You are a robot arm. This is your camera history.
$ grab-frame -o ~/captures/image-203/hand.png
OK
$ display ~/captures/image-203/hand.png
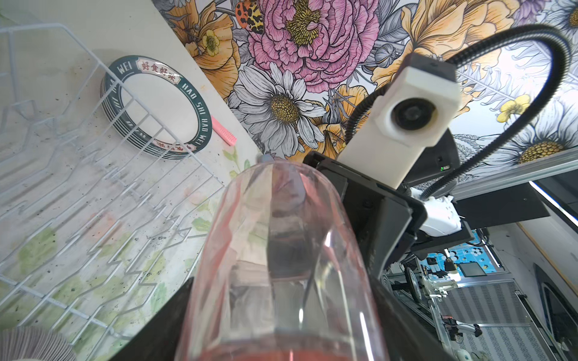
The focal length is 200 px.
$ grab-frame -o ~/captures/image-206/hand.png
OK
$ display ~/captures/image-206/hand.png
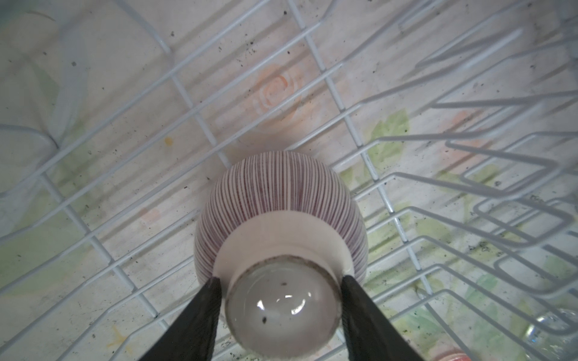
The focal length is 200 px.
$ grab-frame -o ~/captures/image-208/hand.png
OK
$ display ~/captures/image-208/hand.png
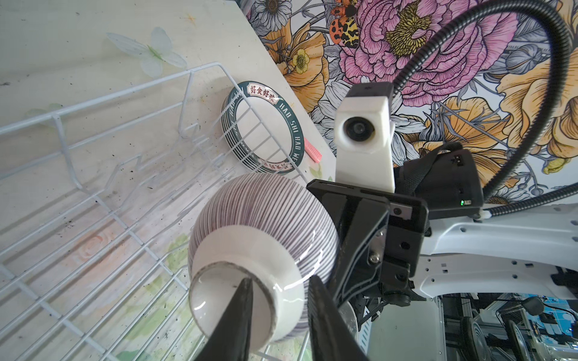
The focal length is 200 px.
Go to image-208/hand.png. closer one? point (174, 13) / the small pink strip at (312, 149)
point (174, 13)
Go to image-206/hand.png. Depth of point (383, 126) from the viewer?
156mm
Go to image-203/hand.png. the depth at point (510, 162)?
591mm
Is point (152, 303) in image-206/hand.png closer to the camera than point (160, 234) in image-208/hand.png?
yes
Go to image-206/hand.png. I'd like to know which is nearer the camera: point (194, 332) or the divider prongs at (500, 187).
point (194, 332)
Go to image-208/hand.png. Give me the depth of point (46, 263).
207mm
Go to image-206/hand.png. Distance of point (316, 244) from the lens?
90mm
